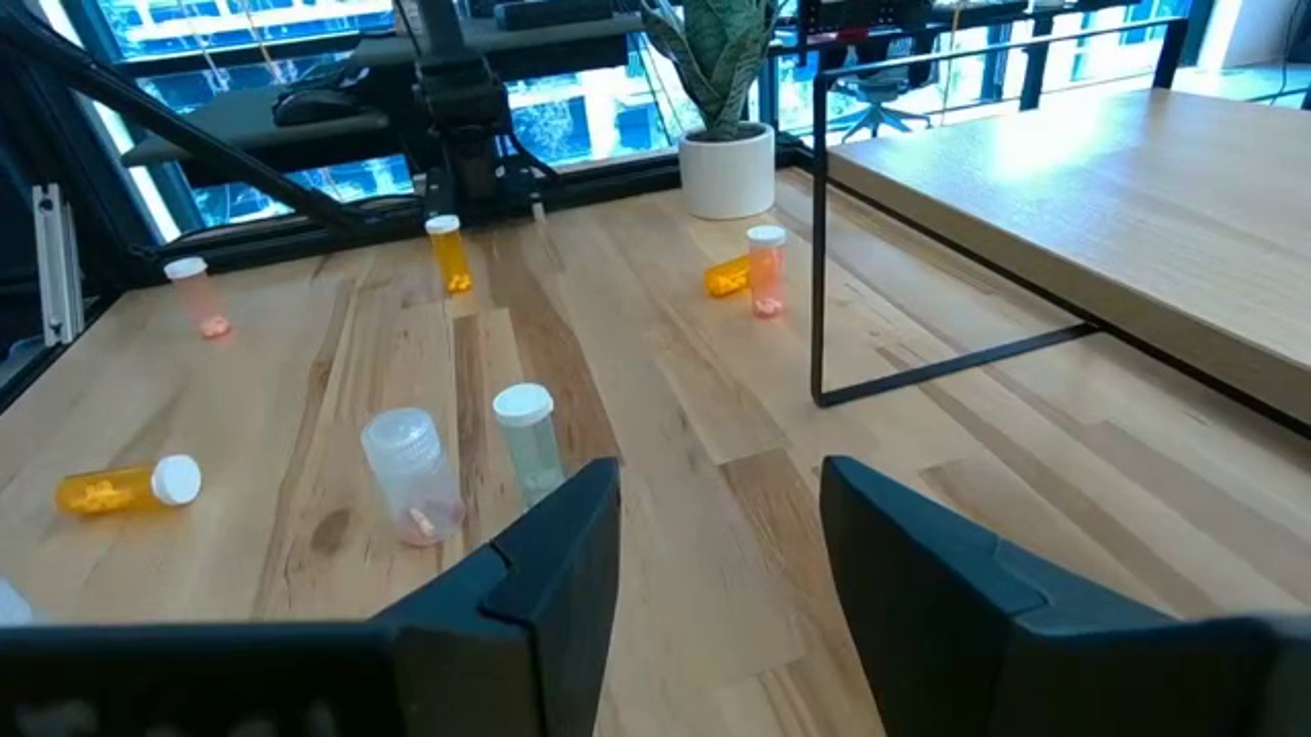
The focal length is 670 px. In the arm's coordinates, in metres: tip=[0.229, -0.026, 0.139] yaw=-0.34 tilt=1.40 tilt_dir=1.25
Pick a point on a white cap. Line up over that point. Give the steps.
White cap: at (521, 406)
Spot straight below the gripper: below the picture
Error right in the picture ≈ -0.090 m
Error up in the picture ≈ 0.176 m
Picture right, in the arm's axes = (cos(yaw), sin(yaw)) = (cos(-0.34), sin(-0.34)) = (0.943, -0.333)
Picture up, in the arm's axes = (-sin(yaw), cos(yaw)) = (0.333, 0.943)
Move = error right × picture right + error up × picture up = -0.090 × (0.943, -0.333) + 0.176 × (0.333, 0.943) = (-0.026, 0.196) m
Goal = tip + move = (0.229, -0.026) + (-0.026, 0.196) = (0.203, 0.170) m
Distance to move = √((-0.026)² + 0.196²) = 0.198 m
Lined up before moving (within 0.02 m)? 0.198 ≥ 0.02, so no
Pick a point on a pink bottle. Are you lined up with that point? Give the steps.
Pink bottle: at (767, 236)
Spot straight below the gripper: below the picture
Error right in the picture ≈ 0.047 m
Error up in the picture ≈ 0.355 m
Picture right, in the arm's axes = (cos(yaw), sin(yaw)) = (cos(-0.34), sin(-0.34)) = (0.943, -0.333)
Picture up, in the arm's axes = (-sin(yaw), cos(yaw)) = (0.333, 0.943)
Move = error right × picture right + error up × picture up = 0.047 × (0.943, -0.333) + 0.355 × (0.333, 0.943) = (0.163, 0.319) m
Goal = tip + move = (0.229, -0.026) + (0.163, 0.319) = (0.392, 0.293) m
Distance to move = √(0.163² + 0.319²) = 0.358 m
Lined up (within 0.02 m)? 0.358 ≥ 0.02, so no
